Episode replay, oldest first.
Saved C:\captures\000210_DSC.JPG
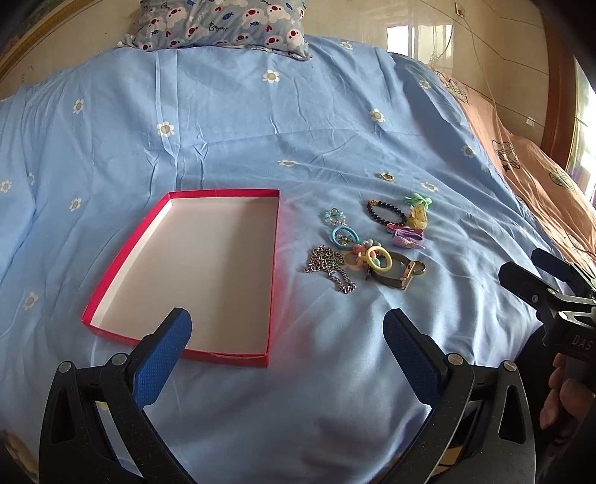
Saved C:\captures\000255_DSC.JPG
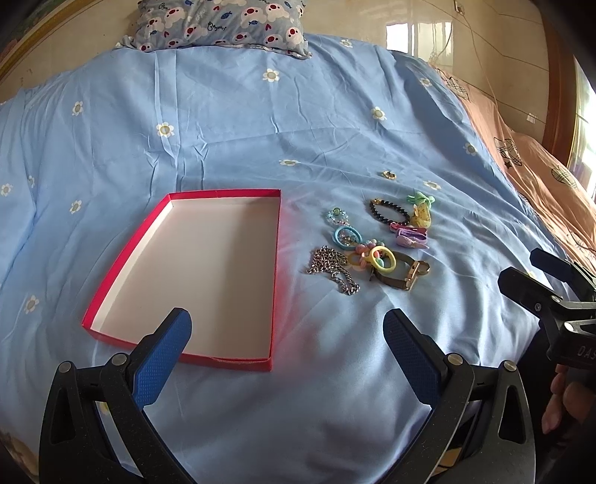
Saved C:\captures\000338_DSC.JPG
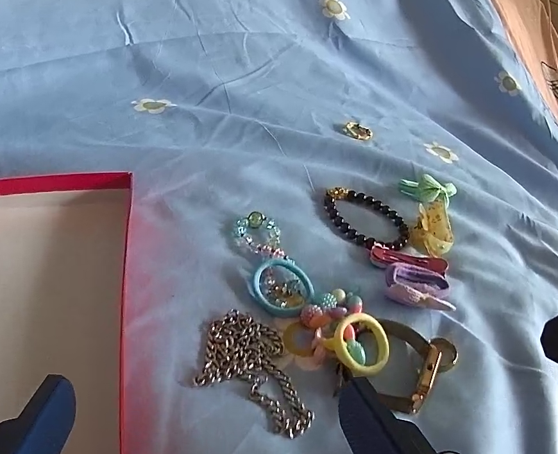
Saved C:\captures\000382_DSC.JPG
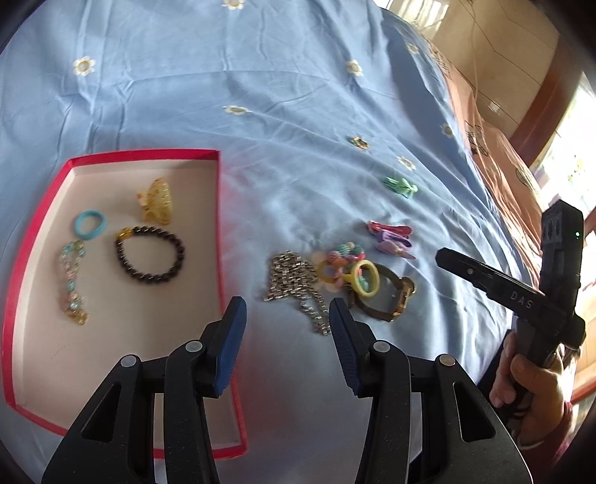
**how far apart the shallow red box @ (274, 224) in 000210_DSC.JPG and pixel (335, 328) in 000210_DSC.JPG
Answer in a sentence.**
The 3D distance between the shallow red box @ (274, 224) in 000210_DSC.JPG and pixel (335, 328) in 000210_DSC.JPG comes to 0.191m.

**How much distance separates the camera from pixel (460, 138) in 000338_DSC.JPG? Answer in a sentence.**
The camera sees pixel (460, 138) in 000338_DSC.JPG at a depth of 0.547m.

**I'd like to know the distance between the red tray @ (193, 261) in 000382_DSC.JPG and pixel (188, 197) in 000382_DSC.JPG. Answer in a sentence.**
In the real scene, the red tray @ (193, 261) in 000382_DSC.JPG and pixel (188, 197) in 000382_DSC.JPG are separated by 0.077m, point to point.

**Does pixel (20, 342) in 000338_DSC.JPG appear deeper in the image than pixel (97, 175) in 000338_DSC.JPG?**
No.

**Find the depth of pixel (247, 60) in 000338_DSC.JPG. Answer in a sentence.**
Along the camera's viewing axis, pixel (247, 60) in 000338_DSC.JPG is 0.484m out.

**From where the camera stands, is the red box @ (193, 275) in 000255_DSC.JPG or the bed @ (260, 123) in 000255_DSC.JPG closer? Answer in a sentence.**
Of the red box @ (193, 275) in 000255_DSC.JPG and the bed @ (260, 123) in 000255_DSC.JPG, the lower depth value goes to the red box.

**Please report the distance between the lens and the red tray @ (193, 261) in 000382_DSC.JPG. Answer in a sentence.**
The camera is separated from the red tray @ (193, 261) in 000382_DSC.JPG by 0.185m.

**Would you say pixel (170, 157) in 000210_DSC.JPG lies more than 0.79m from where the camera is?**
No.

